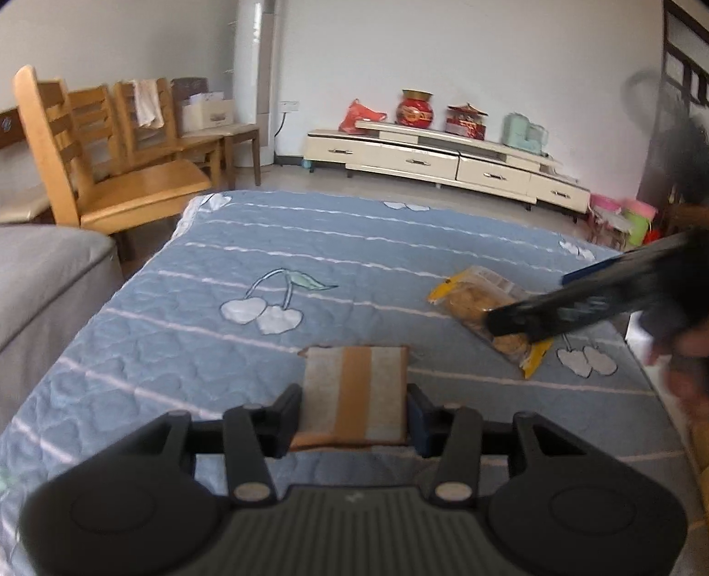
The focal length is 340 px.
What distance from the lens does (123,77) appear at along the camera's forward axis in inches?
49.07

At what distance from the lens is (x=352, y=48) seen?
7.071 feet

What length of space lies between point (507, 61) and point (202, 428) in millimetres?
2877

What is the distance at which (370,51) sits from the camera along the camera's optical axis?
2152 millimetres

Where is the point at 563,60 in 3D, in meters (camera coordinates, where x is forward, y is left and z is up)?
(1.871, -1.618, 1.838)

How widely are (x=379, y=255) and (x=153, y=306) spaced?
206 mm

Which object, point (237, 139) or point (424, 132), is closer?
point (237, 139)

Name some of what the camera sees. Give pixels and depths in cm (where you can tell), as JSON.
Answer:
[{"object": "flat tan-and-grey snack packet", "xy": [356, 394], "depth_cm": 12.5}, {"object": "cream TV cabinet", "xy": [448, 160], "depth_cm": 227.5}, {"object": "grey sofa", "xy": [35, 284]}, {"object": "blue quilt", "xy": [264, 247], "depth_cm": 32.1}]

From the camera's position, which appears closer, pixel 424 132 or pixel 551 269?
pixel 551 269

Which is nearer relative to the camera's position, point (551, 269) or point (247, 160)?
point (551, 269)

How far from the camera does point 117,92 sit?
1138mm

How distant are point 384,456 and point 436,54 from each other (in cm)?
273.8

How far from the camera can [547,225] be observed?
7.142 ft

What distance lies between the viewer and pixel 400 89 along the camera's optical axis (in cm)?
228.0

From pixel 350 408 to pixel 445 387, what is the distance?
90mm

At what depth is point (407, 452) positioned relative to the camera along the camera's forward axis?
6.01 inches

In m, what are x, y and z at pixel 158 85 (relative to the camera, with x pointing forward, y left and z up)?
(1.401, 1.052, 1.127)

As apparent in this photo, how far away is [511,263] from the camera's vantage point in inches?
13.62
